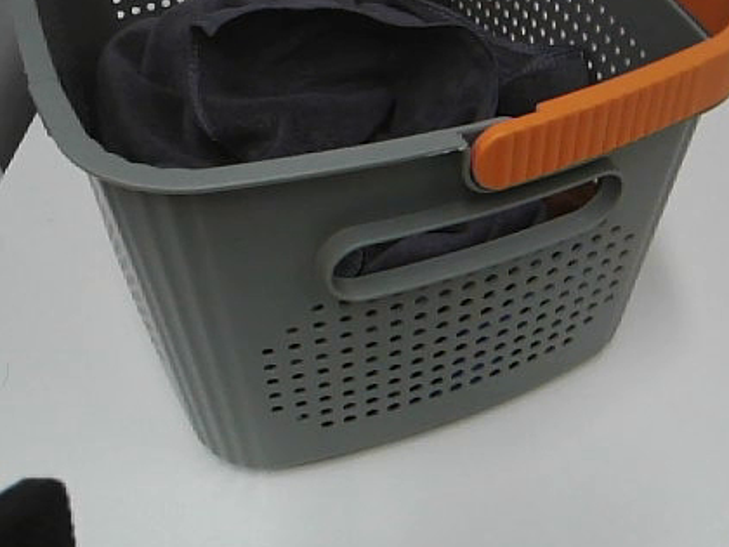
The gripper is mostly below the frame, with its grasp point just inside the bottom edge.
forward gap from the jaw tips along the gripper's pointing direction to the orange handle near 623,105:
19.1 cm
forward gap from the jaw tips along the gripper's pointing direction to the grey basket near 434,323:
22.2 cm
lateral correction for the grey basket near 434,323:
right 1.3 cm
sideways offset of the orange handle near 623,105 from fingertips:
right 7.4 cm
